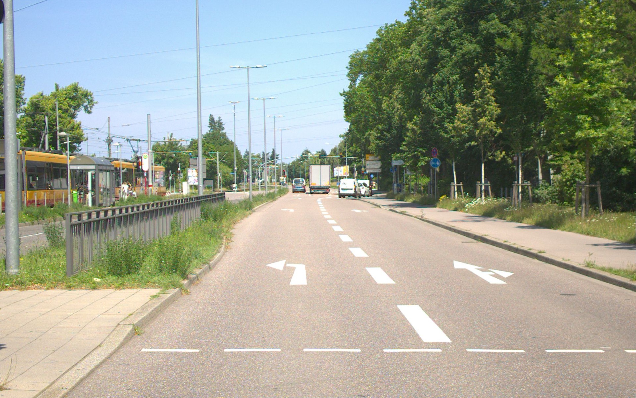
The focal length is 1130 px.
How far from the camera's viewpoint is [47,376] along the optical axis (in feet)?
27.6

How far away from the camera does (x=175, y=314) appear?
497 inches

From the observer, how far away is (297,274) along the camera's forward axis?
59.4 feet

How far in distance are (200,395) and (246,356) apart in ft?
6.06

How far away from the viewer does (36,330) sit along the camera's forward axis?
1072 centimetres

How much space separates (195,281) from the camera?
15.6m

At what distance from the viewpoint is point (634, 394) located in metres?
8.03

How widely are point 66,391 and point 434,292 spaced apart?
26.5 ft

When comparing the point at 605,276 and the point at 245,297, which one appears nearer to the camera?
the point at 245,297

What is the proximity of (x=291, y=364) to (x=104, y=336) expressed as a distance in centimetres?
212

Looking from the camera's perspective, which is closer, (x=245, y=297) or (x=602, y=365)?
(x=602, y=365)

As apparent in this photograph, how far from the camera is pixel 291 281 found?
55.3 ft

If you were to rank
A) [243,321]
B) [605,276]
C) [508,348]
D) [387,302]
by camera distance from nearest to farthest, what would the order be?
[508,348] < [243,321] < [387,302] < [605,276]

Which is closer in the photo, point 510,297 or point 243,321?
point 243,321

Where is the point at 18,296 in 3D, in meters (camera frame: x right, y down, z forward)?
(-3.66, 1.23, 13.94)

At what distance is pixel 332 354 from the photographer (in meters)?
9.84

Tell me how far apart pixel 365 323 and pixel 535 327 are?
1.77 metres

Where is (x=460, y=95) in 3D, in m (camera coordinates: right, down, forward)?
(7.56, -5.16, 59.50)

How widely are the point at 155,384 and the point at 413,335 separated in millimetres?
3308

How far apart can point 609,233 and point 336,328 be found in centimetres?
1701

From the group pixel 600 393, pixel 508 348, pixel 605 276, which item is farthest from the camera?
pixel 605 276

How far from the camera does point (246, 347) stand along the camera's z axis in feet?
33.7

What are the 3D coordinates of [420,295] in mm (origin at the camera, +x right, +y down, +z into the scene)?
(1360, 1302, 14776)
